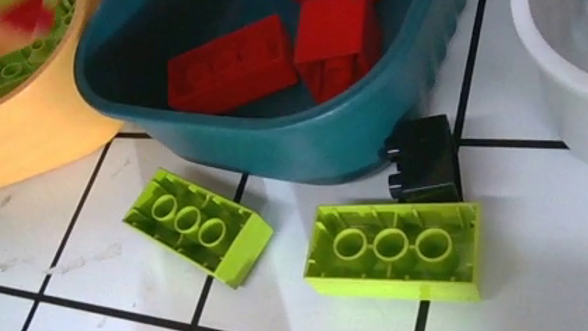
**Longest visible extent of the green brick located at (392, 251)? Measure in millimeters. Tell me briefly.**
Maybe 63 mm.

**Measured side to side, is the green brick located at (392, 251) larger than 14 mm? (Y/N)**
Y

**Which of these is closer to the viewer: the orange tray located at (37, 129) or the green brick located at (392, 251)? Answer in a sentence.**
The green brick is nearer the lens.

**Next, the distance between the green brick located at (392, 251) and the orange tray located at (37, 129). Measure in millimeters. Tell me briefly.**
About 195 mm apart.

